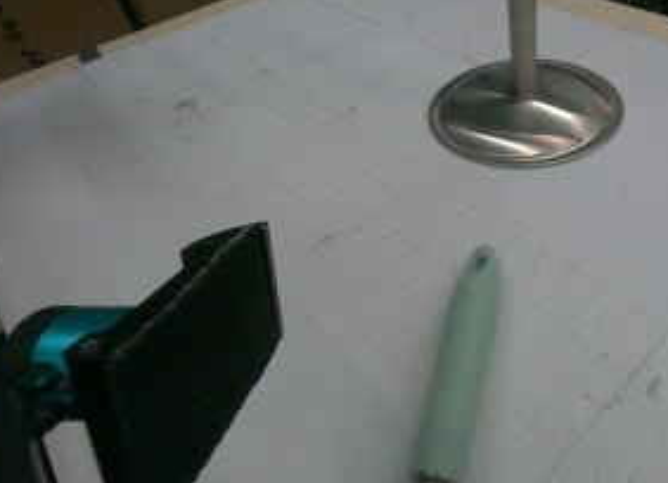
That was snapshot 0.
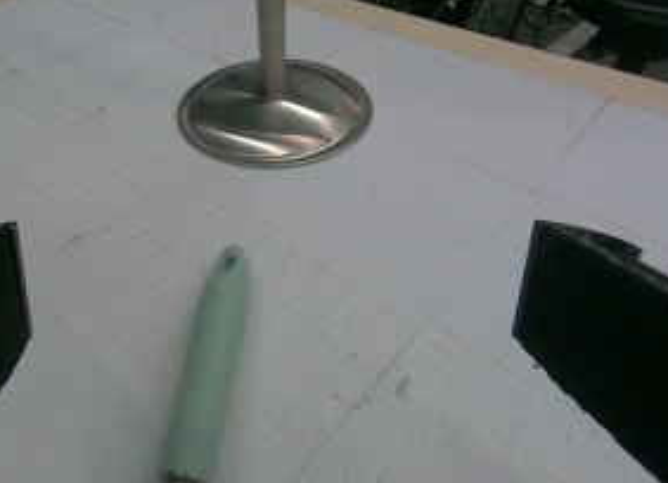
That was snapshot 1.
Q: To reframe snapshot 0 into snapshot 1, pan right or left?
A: right
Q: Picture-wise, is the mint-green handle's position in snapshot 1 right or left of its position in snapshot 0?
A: left
